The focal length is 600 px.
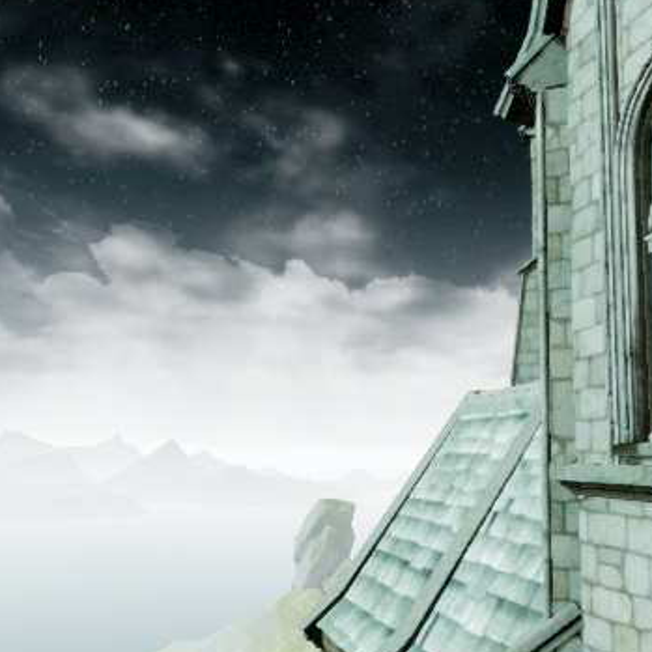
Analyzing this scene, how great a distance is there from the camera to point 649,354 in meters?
5.71

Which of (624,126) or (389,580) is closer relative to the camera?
(624,126)

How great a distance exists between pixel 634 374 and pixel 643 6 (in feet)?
13.1

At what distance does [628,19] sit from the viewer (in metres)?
6.46

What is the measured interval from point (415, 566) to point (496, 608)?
128 inches

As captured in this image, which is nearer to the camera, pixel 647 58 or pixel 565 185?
pixel 647 58

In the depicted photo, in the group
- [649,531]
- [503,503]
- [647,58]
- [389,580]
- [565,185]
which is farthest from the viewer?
[389,580]

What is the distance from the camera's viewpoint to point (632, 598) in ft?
17.6

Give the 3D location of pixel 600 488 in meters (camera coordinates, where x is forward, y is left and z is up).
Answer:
(5.84, -2.90, -1.72)

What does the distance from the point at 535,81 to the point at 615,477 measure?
506 centimetres

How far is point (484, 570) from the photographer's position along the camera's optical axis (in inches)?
407

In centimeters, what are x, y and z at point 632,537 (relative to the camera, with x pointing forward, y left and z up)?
(545, -306, -211)

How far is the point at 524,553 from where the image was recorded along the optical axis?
32.0ft

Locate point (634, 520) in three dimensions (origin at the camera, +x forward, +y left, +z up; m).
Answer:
(5.47, -3.08, -1.95)

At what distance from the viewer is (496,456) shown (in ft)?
42.4

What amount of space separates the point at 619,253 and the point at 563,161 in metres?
1.68

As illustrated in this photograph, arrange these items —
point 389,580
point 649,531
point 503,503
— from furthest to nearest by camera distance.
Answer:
point 389,580 > point 503,503 > point 649,531

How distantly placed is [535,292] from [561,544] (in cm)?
1105

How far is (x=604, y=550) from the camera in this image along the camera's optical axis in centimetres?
581

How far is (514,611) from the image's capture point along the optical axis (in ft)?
29.3

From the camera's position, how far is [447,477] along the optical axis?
14222mm

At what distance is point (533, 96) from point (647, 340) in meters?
3.67

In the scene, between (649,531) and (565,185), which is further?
(565,185)
